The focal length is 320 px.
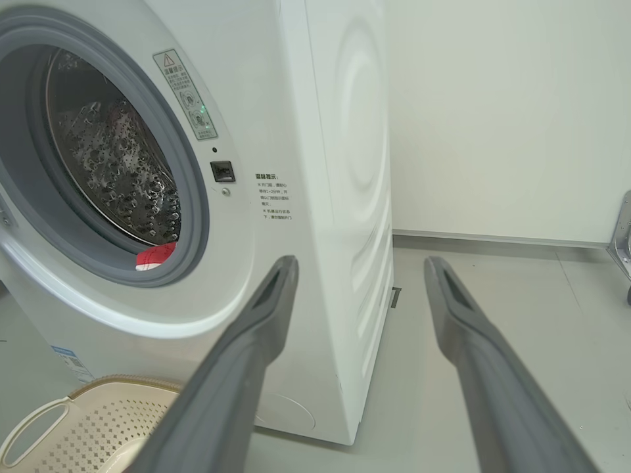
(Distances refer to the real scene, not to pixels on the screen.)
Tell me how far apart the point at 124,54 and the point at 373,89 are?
13.36 inches

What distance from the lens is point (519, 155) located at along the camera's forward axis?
75.3 cm

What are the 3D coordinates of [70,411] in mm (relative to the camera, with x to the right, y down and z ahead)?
(-379, 271, 501)

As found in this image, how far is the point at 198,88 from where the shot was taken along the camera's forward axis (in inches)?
11.78

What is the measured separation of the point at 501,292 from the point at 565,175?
32.4cm

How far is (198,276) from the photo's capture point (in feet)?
1.38

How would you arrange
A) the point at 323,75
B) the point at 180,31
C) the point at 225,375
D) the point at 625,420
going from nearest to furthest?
the point at 225,375, the point at 180,31, the point at 323,75, the point at 625,420

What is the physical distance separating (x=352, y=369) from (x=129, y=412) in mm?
394

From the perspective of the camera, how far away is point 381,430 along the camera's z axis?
1.713 feet

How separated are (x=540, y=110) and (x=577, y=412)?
629mm

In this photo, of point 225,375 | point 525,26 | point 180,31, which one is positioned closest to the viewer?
point 225,375

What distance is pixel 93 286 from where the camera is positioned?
51.0cm

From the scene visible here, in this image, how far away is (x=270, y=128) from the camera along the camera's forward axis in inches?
10.97

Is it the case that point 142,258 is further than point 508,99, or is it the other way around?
point 508,99

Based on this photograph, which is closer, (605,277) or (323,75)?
(323,75)

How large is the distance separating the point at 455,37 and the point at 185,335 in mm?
788

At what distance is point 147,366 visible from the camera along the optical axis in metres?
0.54

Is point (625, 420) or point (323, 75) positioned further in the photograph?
point (625, 420)

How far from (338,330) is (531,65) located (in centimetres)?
70.7

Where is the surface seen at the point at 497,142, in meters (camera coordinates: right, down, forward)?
(0.439, -0.231, 0.760)

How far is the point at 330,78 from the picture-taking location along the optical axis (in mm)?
333

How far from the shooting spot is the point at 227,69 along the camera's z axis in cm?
27.2

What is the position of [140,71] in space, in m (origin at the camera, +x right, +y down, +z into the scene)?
(-0.160, -0.151, 0.318)
